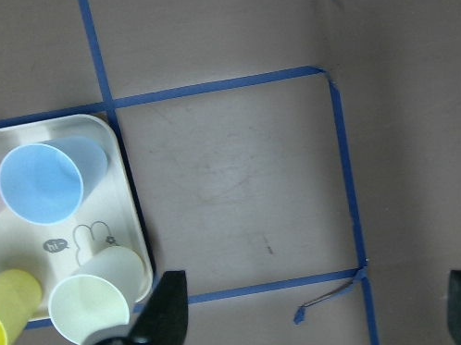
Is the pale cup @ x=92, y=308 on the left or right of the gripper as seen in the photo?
In the photo, the pale cup @ x=92, y=308 is found to the left of the gripper.

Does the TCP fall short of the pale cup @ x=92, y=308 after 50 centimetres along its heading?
no

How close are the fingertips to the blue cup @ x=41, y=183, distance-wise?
The straight-line distance between the gripper tips and the blue cup @ x=41, y=183 is 38.0 centimetres.

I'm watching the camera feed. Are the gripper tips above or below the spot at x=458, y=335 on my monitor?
In the image, the gripper tips are above the spot at x=458, y=335.

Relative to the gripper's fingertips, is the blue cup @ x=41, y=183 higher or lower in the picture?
In the picture, the blue cup @ x=41, y=183 appears higher than the gripper's fingertips.

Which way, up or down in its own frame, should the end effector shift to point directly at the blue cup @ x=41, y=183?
In the gripper frame, pointing straight at the blue cup @ x=41, y=183 requires the gripper to move down.

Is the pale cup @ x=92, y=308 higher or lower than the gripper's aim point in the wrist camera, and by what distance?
In the wrist view, the vertical jog that puts the tool tip in line with the pale cup @ x=92, y=308 is 17.2 centimetres down.

